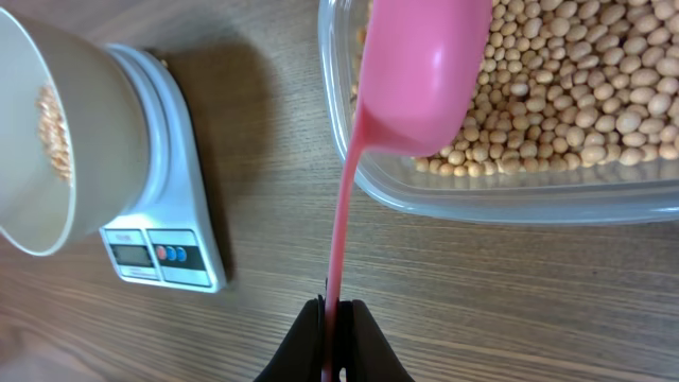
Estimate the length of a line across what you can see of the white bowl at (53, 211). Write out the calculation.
Real span ≈ 13.1 cm
Edge pixels: (74, 36), (74, 240)
Apparent span = 240 - 36 = 204 px
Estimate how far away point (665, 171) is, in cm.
11.3
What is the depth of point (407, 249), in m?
0.219
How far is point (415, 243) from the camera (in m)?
0.216
